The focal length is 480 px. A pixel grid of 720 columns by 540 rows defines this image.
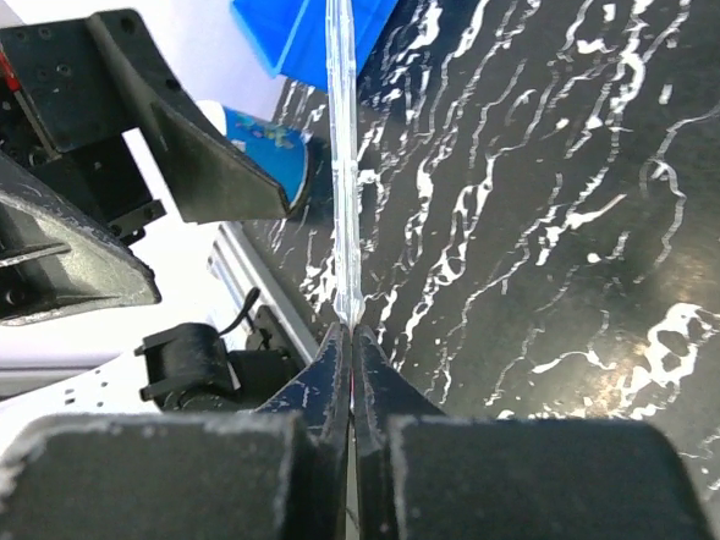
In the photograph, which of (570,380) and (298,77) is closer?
(570,380)

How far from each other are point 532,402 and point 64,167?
0.284 meters

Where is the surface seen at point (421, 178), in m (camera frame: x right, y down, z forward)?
(0.051, -0.076, 0.400)

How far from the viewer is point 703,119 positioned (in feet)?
0.796

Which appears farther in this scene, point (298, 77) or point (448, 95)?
point (298, 77)

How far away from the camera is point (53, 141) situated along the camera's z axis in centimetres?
19.7

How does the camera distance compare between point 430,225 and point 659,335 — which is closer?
point 659,335

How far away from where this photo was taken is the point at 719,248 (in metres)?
0.231

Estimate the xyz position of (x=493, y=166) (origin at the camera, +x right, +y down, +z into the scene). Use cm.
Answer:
(9.6, -7.4, 34.4)

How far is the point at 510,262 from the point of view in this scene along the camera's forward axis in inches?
12.77

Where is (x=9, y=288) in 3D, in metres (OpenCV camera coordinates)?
(-0.133, 0.007, 0.179)

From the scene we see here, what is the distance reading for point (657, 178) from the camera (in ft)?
0.842

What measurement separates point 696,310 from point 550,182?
11.3cm

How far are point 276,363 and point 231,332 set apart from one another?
0.586 feet

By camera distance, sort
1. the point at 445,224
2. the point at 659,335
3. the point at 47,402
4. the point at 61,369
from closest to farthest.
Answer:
the point at 659,335, the point at 445,224, the point at 47,402, the point at 61,369

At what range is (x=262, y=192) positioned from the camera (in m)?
0.200

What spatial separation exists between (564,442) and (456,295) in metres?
0.330

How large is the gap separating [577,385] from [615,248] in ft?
0.270

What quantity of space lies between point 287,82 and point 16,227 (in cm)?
50.2

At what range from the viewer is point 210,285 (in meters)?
0.739

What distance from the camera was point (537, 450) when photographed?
3.3cm

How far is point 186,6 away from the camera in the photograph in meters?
0.562

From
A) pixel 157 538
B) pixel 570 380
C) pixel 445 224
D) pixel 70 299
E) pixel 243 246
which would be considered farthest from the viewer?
pixel 243 246
